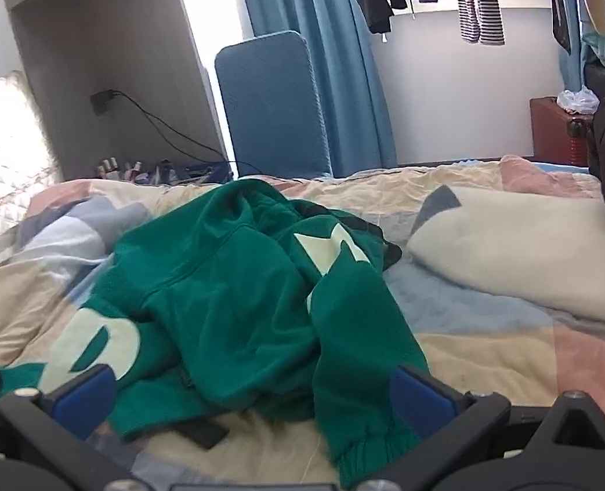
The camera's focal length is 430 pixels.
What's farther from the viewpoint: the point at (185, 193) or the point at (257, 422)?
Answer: the point at (185, 193)
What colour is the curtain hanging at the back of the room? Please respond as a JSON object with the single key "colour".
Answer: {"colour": "blue"}
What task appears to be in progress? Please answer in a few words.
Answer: Handling or folding a garment
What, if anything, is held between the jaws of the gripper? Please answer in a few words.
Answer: Nothing; the jaws are open
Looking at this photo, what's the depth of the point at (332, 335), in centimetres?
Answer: approx. 39.9 cm
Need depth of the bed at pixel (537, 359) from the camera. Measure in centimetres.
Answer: approx. 41.2 cm
